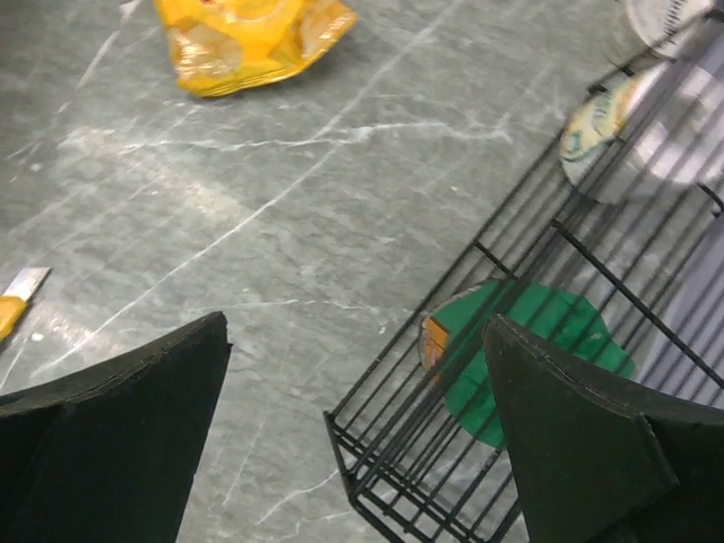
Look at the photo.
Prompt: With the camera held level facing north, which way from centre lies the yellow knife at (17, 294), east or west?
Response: west

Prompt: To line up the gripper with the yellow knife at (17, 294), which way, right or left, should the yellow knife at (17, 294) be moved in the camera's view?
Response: right

